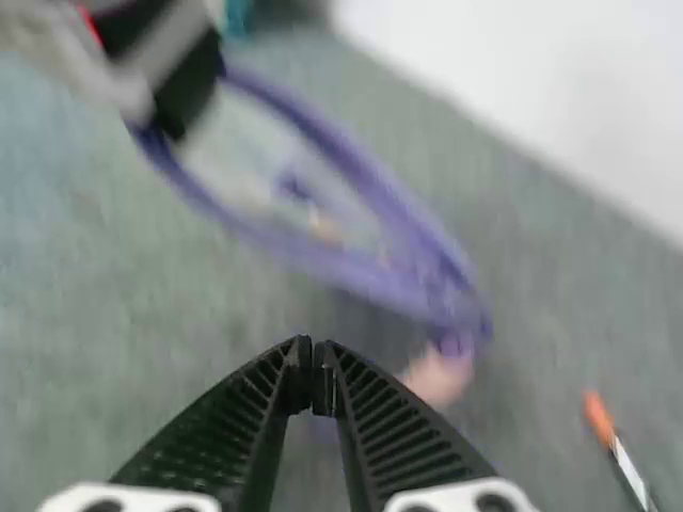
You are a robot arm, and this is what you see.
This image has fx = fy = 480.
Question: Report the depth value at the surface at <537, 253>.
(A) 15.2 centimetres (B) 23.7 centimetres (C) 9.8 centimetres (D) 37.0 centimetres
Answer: D

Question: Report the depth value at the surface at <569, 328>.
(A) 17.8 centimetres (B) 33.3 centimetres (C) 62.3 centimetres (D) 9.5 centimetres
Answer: B

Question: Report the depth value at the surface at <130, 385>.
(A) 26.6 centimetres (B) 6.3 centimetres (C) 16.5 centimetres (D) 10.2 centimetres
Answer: A

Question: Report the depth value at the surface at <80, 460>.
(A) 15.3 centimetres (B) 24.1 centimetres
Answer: B

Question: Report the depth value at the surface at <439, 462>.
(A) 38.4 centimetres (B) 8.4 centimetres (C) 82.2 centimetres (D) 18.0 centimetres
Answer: B

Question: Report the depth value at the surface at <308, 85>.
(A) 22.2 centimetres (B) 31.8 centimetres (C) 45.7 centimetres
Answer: C

